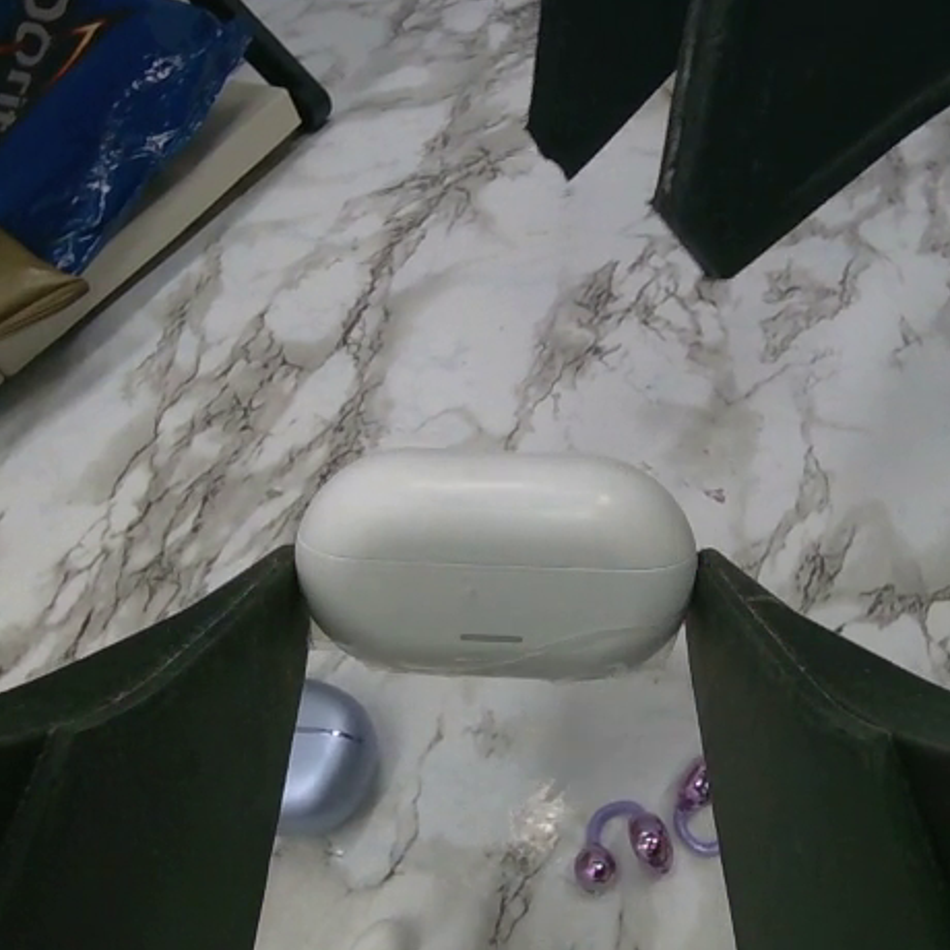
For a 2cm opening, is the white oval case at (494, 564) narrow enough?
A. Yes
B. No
B
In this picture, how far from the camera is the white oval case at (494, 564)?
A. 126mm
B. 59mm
A
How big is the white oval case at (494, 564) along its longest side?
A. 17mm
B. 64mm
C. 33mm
B
